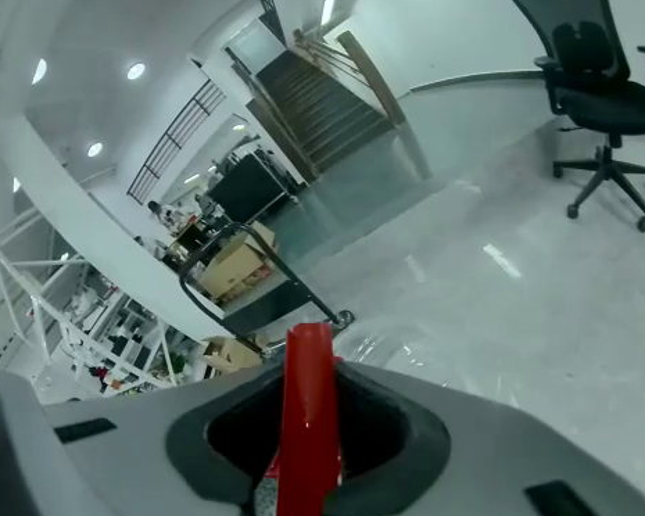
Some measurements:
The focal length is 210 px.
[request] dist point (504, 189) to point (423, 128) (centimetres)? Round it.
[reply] Around 124cm.
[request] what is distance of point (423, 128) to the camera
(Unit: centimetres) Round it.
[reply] Around 184cm.
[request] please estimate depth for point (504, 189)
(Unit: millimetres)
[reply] Around 992mm.
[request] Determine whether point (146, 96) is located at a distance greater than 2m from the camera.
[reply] Yes.
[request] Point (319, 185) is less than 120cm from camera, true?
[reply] No.
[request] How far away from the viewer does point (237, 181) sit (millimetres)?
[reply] Around 2318mm.
